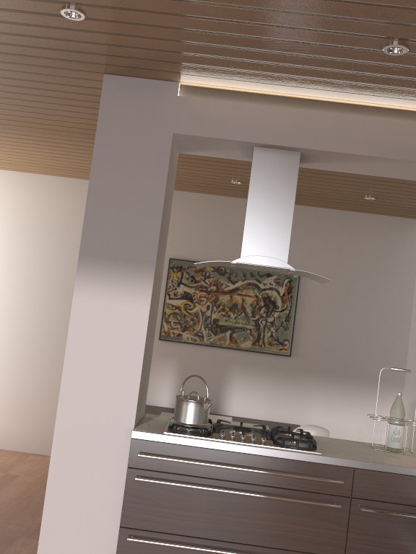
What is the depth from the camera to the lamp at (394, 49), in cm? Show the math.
Edges: (382, 49), (408, 49)
Actual size parallel to the image plane ~ 10.7 cm
Apparent size = 408 - 382 = 26 px
Focal length ~ 640 px
Depth = focal length * actual size / apparent size = 640 * 10.7 / 26 = 263.4 cm
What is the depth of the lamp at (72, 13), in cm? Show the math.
Edges: (65, 6), (81, 20)
Actual size parallel to the image plane ~ 8.9 cm
Apparent size = sqrt((81 - 65)**2 + (20 - 6)**2) = 21 px
Depth = focal length * actual size / apparent size = 640 * 8.9 / 21 = 271.2 cm
